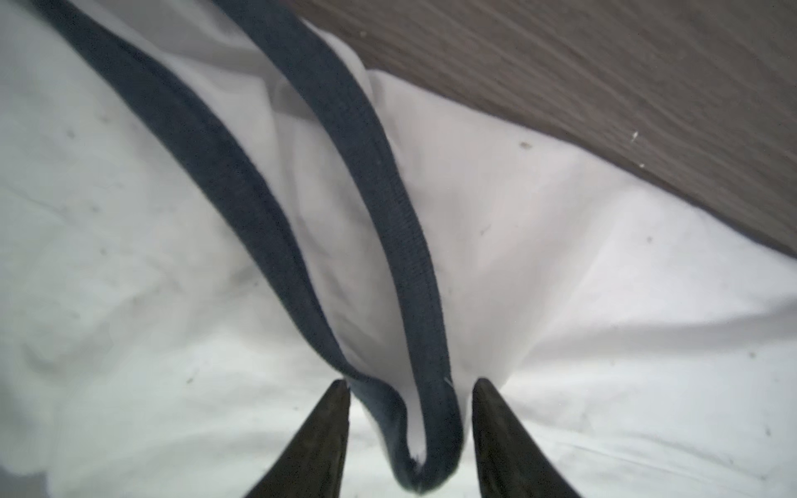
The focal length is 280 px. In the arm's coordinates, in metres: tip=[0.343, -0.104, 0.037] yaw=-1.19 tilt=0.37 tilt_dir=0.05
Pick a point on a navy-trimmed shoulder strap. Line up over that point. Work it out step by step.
Navy-trimmed shoulder strap: pixel (103, 50)
Spot straight below the gripper: (395, 365)
Gap right in the image ≈ -0.087 m
Gap up in the image ≈ 0.104 m
Image right, in the arm's axes = (cos(yaw), sin(yaw)) = (cos(-1.19), sin(-1.19)) = (0.372, -0.928)
Image up, in the arm's axes = (-sin(yaw), cos(yaw)) = (0.928, 0.372)
Move = gap right × image right + gap up × image up = -0.087 × (0.372, -0.928) + 0.104 × (0.928, 0.372) = (0.064, 0.119) m
Goal = tip + move = (0.343, -0.104) + (0.064, 0.119) = (0.407, 0.015) m
Length of the move = √(0.064² + 0.119²) = 0.135 m
Lined up already (within 0.02 m)? 0.135 ≥ 0.02, so no
